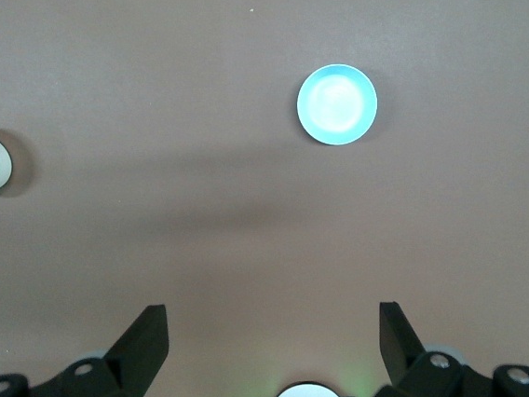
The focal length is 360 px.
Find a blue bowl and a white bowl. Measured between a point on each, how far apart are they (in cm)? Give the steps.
Blue bowl: pixel (338, 104), depth ≈ 58.4 cm
White bowl: pixel (4, 164), depth ≈ 60.8 cm
Gap across the image ≈ 57.4 cm
Depth gap = 60.8 - 58.4 = 2.4 cm
Total distance = sqrt(gap across the image^2 + depth gap^2) = sqrt(57.4^2 + 2.4^2) = 57.5 cm
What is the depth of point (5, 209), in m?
0.652
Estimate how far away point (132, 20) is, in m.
0.569
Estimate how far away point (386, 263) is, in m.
0.648
